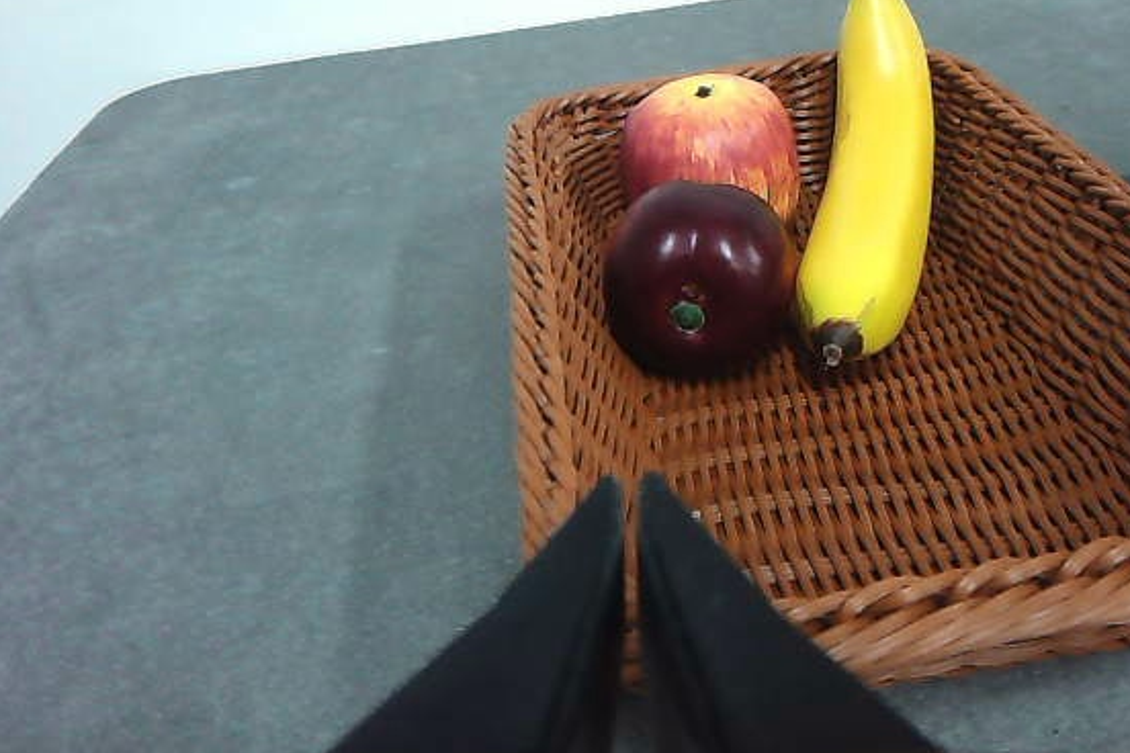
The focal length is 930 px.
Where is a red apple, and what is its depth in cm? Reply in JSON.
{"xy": [713, 136], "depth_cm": 33.6}
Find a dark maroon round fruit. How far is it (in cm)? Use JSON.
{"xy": [699, 277], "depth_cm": 29.1}
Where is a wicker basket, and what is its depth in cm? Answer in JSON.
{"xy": [944, 485], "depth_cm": 27.1}
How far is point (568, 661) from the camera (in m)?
0.079
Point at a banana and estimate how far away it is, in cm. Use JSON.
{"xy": [873, 136], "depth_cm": 34.4}
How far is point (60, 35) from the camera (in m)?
0.645
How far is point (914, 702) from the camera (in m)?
0.223
